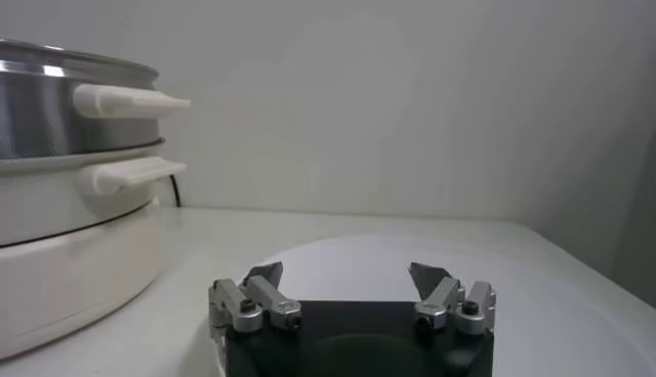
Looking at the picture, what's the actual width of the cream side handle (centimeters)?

2.3 centimetres

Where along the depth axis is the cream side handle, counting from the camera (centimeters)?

25.0 centimetres

